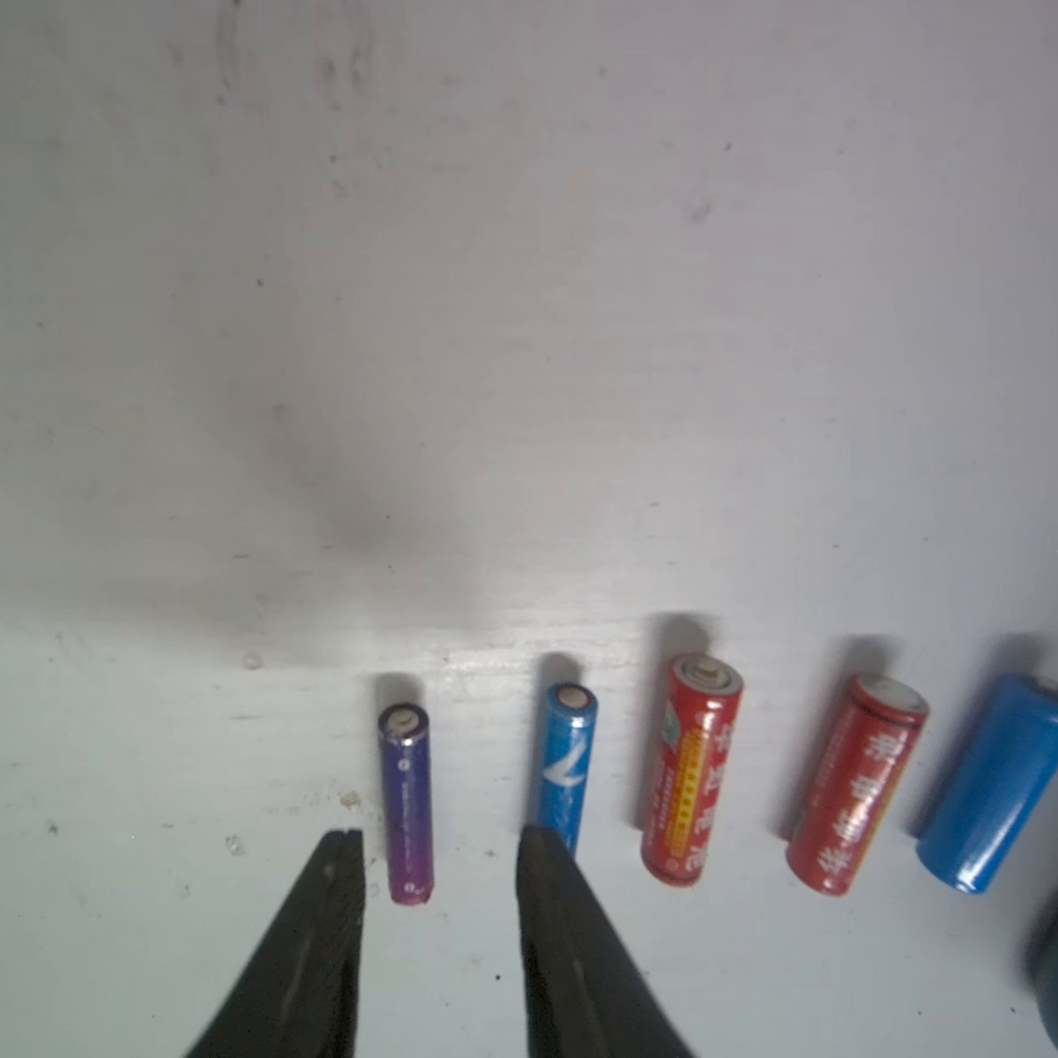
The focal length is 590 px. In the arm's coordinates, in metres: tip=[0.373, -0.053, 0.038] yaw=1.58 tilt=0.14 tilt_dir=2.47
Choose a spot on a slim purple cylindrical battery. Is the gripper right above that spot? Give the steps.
Slim purple cylindrical battery: pixel (405, 807)
Spot straight below the gripper: (438, 750)
Offset right in the image ≈ -0.007 m
Offset up in the image ≈ -0.010 m
Image right, in the arm's axes = (cos(yaw), sin(yaw)) = (cos(1.58), sin(1.58)) = (-0.009, 1.000)
Image up, in the arm's axes = (-sin(yaw), cos(yaw)) = (-1.000, -0.009)
Move = offset right * image right + offset up * image up = -0.007 * (-0.009, 1.000) + (-0.010) * (-1.000, -0.009) = (0.010, -0.007) m
Target = tip + move = (0.373, -0.053) + (0.010, -0.007) = (0.383, -0.060) m
Distance to move = sqrt(0.010^2 + (-0.007)^2) = 0.012 m
Lined up (within 0.02 m)? 0.012 < 0.02, so yes
